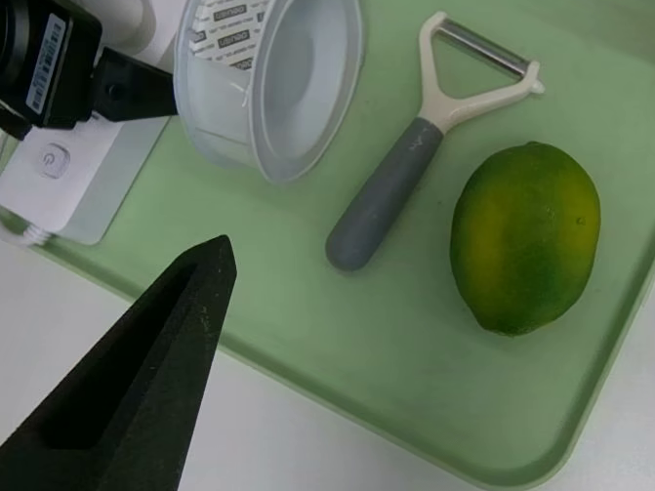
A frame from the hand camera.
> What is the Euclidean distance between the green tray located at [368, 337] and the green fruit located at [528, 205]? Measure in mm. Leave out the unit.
113
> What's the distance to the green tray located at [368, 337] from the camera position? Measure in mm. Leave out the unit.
322
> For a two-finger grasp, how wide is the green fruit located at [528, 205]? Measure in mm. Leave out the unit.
60
